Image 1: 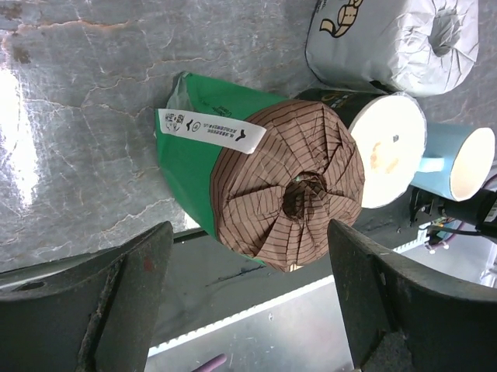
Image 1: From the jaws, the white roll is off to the right as seen in the photo.
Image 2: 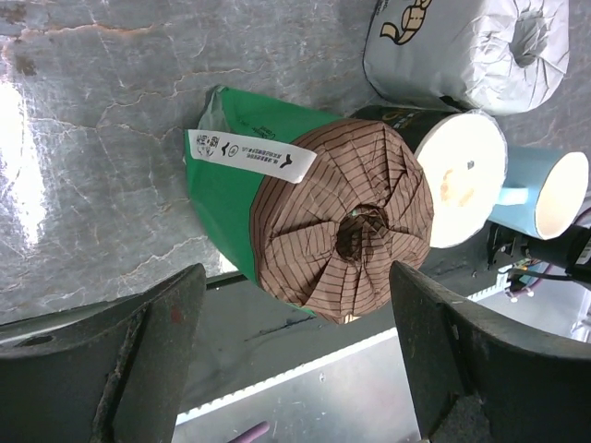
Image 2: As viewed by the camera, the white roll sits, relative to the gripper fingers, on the right.
